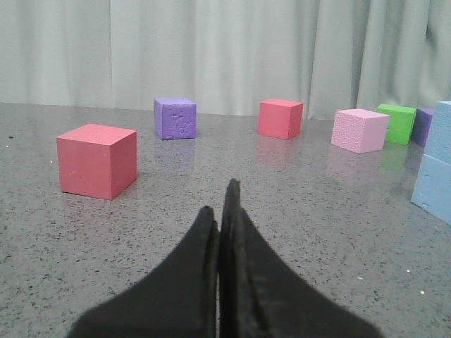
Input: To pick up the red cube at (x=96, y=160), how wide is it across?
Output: About 8.3 cm.
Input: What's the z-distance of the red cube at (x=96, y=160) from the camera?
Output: About 35.2 cm.
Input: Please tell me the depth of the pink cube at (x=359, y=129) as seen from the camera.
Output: About 56.0 cm.
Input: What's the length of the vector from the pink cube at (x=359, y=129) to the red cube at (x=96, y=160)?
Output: About 40.7 cm.
